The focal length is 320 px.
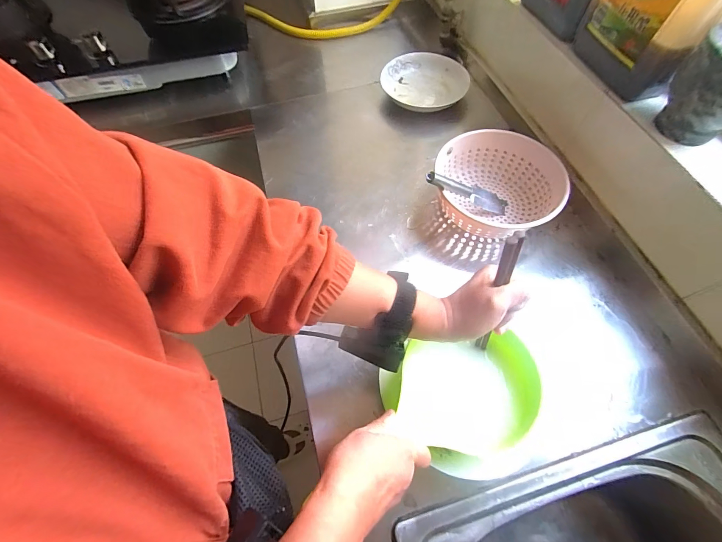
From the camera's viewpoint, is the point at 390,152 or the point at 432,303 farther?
the point at 390,152

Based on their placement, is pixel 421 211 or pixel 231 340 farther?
pixel 231 340

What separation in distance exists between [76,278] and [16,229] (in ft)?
0.106

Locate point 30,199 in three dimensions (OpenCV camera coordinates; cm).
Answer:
(-13.6, -2.9, 13.3)

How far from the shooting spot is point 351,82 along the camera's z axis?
30.27 inches

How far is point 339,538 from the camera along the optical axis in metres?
0.212

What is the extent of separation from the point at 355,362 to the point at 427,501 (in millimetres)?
186

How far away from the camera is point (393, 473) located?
0.881 feet

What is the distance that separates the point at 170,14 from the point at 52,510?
951mm

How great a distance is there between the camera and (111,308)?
17.9 cm

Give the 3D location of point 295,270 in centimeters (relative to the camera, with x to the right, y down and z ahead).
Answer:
(-5.2, -0.1, 25.4)

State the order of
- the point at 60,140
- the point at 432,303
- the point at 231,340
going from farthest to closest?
the point at 231,340
the point at 432,303
the point at 60,140

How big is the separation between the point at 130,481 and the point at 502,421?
0.341 meters

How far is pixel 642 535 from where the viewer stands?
1.566ft

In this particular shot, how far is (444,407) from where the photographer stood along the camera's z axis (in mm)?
383

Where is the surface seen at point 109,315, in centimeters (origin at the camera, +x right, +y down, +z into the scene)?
(-14.1, 2.5, 18.0)

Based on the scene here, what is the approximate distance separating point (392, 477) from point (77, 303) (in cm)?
25.3

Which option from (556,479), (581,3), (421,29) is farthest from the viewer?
(421,29)

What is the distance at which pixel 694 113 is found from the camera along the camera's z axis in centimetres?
39.4

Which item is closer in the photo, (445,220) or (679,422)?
(679,422)

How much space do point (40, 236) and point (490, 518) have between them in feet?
1.617

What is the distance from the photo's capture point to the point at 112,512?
0.595 feet

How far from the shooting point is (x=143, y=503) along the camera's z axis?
20.0 cm
